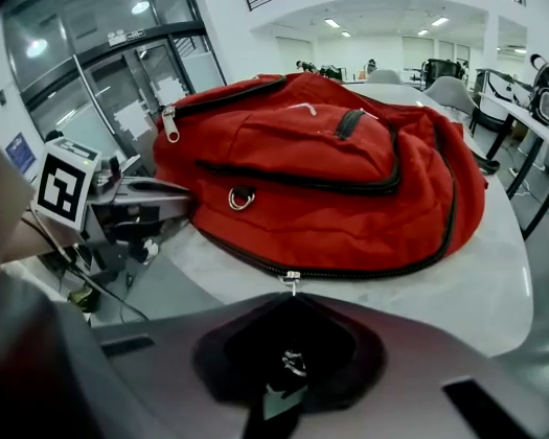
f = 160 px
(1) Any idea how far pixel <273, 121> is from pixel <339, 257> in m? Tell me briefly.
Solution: Looks like 0.138m.
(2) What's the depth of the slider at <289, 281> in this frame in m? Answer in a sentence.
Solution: Its depth is about 0.122m.
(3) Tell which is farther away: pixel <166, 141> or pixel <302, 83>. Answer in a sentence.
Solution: Pixel <302, 83> lies farther out.
